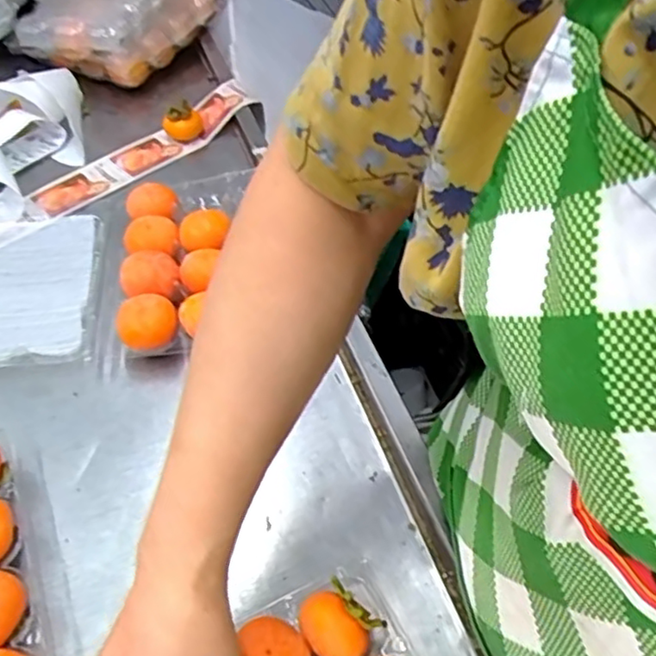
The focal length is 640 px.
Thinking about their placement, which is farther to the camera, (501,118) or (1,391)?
(1,391)

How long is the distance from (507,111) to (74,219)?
0.554 m

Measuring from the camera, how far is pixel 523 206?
20.5cm

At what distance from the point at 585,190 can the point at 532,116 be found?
1.82 inches

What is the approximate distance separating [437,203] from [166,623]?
0.704ft

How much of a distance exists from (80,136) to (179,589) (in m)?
0.642

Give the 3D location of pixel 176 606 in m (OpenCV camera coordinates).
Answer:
(-0.067, 0.123, 0.281)

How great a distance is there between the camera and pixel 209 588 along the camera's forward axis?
0.946ft

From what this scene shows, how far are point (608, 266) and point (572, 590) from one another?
0.485ft

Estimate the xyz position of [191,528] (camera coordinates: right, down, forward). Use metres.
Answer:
(-0.062, 0.091, 0.289)

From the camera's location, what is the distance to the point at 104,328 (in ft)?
1.862

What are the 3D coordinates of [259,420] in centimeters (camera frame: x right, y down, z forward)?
(-3.3, 4.4, 30.5)

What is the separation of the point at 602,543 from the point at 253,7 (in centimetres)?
104.9

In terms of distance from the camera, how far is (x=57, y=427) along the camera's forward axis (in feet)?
1.706

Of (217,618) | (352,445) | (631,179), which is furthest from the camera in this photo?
(352,445)

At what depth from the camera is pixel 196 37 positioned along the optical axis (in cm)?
89.3

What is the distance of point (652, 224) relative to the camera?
0.151 m

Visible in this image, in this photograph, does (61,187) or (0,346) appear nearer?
(0,346)

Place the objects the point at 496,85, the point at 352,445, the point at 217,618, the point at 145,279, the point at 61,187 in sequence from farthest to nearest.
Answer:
the point at 61,187 → the point at 145,279 → the point at 352,445 → the point at 217,618 → the point at 496,85

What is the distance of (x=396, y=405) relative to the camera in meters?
0.508

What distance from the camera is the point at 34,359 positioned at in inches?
21.27

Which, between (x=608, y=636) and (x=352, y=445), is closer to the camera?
(x=608, y=636)

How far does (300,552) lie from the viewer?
45.2cm
